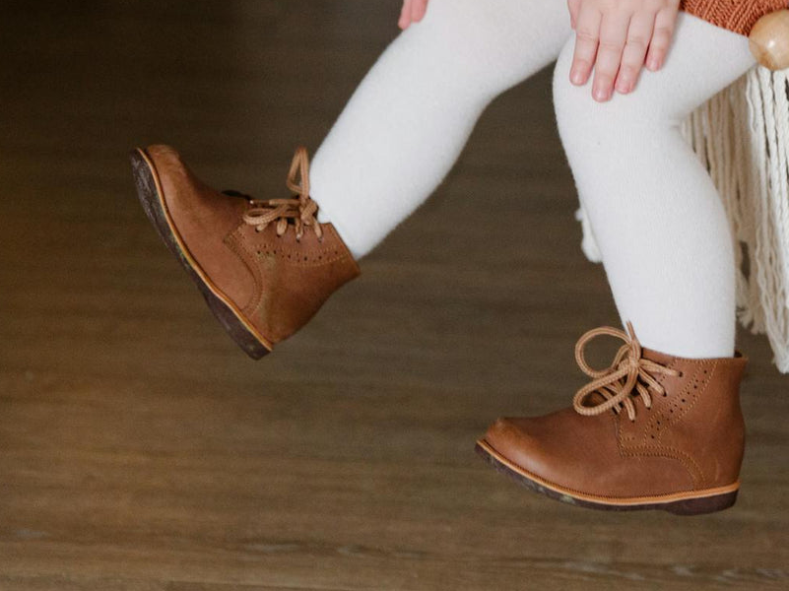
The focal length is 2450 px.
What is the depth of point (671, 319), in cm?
130.8
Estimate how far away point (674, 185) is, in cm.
130.2
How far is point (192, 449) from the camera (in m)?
1.59
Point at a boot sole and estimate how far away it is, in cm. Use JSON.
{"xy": [595, 501], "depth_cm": 129.7}
